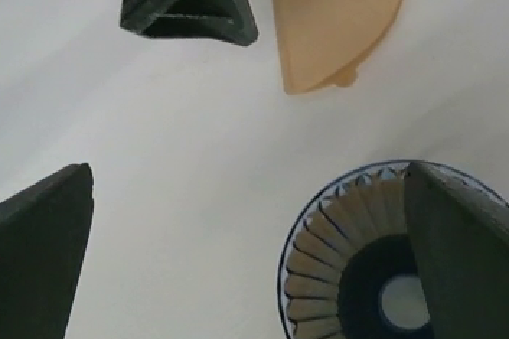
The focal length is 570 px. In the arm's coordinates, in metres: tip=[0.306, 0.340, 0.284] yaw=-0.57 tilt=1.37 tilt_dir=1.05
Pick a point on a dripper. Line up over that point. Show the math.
Dripper: pixel (345, 299)
Spot straight below the gripper: (322, 281)
Offset right in the image ≈ 0.010 m
Offset up in the image ≈ -0.009 m
Image right, in the arm's axes = (cos(yaw), sin(yaw)) = (cos(-0.57), sin(-0.57)) = (0.842, -0.540)
Image up, in the arm's axes = (-sin(yaw), cos(yaw)) = (0.540, 0.842)
Move = offset right · image right + offset up · image up = 0.010 · (0.842, -0.540) + (-0.009) · (0.540, 0.842) = (0.004, -0.013) m
Goal = tip + move = (0.306, 0.340) + (0.004, -0.013) = (0.310, 0.327) m
Distance to move = √(0.004² + (-0.013)²) = 0.014 m
Lined up before moving (within 0.02 m)? 0.014 < 0.02, so yes
